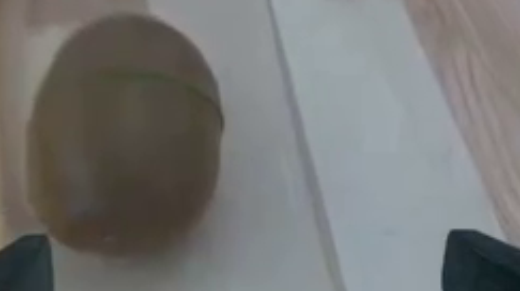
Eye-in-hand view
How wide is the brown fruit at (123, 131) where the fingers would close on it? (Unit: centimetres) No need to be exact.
5 cm.

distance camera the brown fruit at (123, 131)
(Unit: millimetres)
165 mm.

